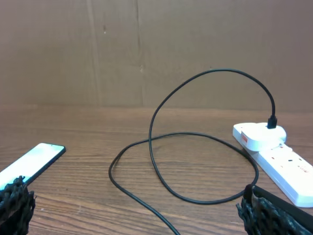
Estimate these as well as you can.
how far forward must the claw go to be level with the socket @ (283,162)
0.206 m
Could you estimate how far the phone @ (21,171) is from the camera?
0.401 m
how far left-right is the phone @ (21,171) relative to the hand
left by 0.227 m
